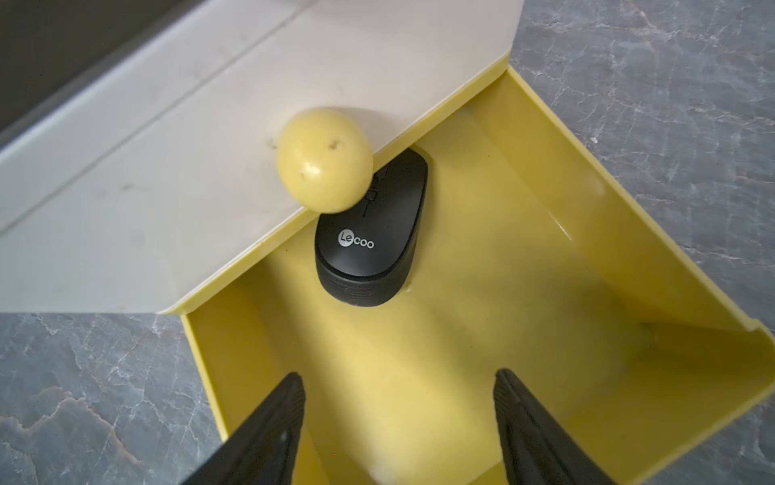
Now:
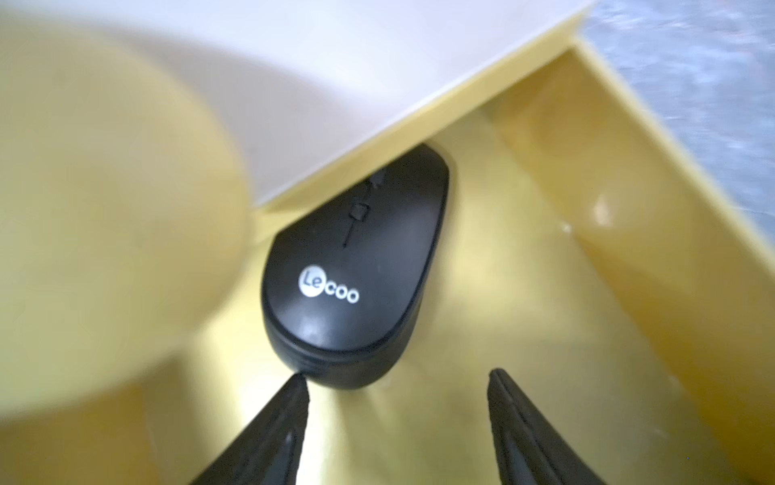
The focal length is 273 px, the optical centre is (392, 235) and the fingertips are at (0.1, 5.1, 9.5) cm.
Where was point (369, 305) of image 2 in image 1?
[380, 249]
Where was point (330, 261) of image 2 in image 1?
[356, 226]
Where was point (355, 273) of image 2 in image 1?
[371, 231]
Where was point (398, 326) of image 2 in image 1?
[399, 260]
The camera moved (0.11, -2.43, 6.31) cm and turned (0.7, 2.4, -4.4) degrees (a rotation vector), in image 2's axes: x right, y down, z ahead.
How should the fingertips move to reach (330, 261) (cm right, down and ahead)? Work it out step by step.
In image 1: (356, 226)
Lens distortion: small, but non-square pixels can throw off triangulation
Estimated depth ≈ 9.2 cm
Right of the camera = (x - centre x) × depth / focal length = (330 - 392) × 9.2 / 273 = -2.1 cm
Down from the camera = (y - centre y) × depth / focal length = (261 - 235) × 9.2 / 273 = 0.9 cm
From the fingertips = (right, down, depth) - fingertips = (-2.1, 0.9, 9.2) - (0.1, 5.1, 9.5) = (-2.2, -4.2, -0.3) cm
If I closed now, would that point be between the fingertips? no
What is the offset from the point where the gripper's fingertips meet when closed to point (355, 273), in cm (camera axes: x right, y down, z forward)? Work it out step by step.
In image 1: (371, 231)
Lens distortion: small, but non-square pixels can throw off triangulation
Estimated depth ≈ 9.1 cm
Right of the camera = (x - centre x) × depth / focal length = (355 - 392) × 9.1 / 273 = -1.2 cm
Down from the camera = (y - centre y) × depth / focal length = (273 - 235) × 9.1 / 273 = 1.3 cm
From the fingertips = (right, down, depth) - fingertips = (-1.2, 1.3, 9.1) - (0.1, 5.1, 9.5) = (-1.3, -3.8, -0.4) cm
If I closed now, would that point be between the fingertips? no
